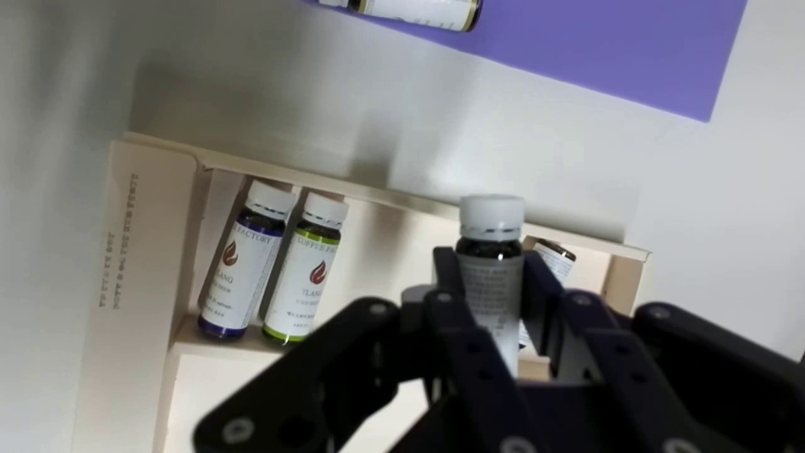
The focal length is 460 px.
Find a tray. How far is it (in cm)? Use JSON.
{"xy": [133, 251], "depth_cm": 20.3}
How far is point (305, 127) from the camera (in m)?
0.239
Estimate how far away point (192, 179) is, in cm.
20.4
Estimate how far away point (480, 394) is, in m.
0.083
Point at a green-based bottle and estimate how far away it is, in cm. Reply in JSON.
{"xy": [304, 276], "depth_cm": 22.6}
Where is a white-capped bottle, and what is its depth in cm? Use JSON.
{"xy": [492, 283], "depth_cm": 15.3}
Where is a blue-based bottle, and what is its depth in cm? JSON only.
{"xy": [243, 271], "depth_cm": 22.0}
